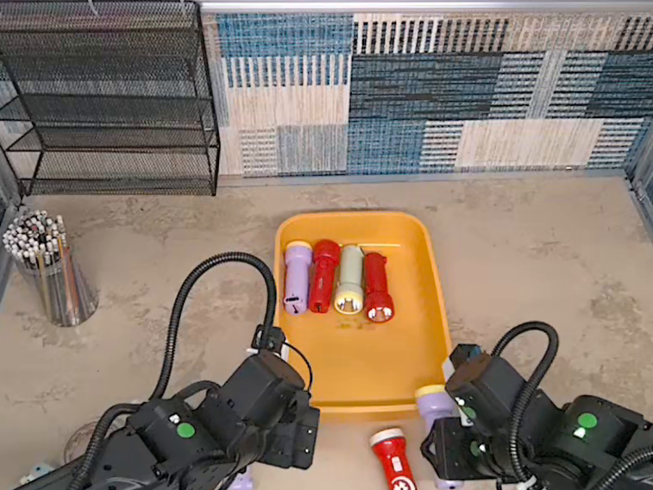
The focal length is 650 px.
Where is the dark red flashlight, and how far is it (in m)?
(326, 254), 1.071 m
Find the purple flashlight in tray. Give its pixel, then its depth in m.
(298, 298), 1.013 m
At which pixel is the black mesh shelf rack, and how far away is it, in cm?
(86, 98), 111.4 cm
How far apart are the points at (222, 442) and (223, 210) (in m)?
0.642
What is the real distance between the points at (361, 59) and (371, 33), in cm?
4.9
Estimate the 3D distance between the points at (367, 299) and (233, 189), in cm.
36.7
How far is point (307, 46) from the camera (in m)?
1.052
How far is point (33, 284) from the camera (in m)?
0.956
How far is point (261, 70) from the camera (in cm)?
108.6
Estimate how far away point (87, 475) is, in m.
0.505
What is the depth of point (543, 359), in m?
0.633
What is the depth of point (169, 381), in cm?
64.7
